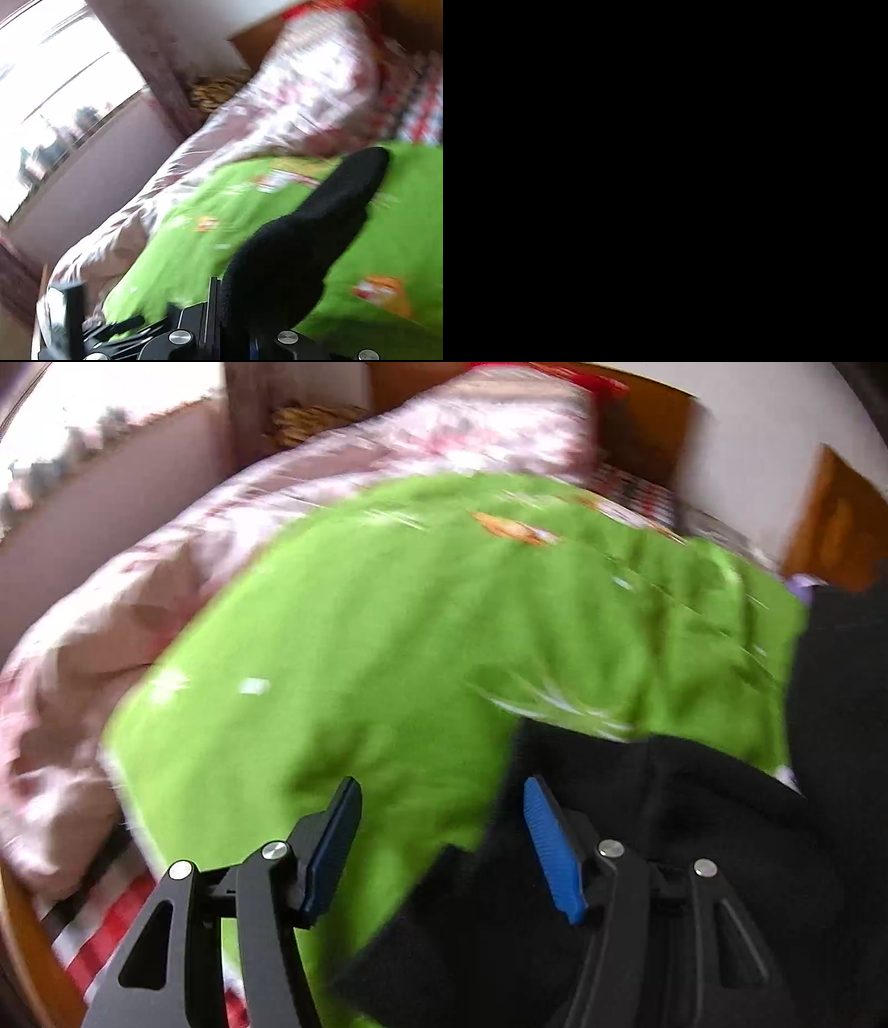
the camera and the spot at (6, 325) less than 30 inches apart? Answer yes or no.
no
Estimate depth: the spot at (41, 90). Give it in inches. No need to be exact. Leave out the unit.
69
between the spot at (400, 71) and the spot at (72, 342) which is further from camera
spot at (400, 71)
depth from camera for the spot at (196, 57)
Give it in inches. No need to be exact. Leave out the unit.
86
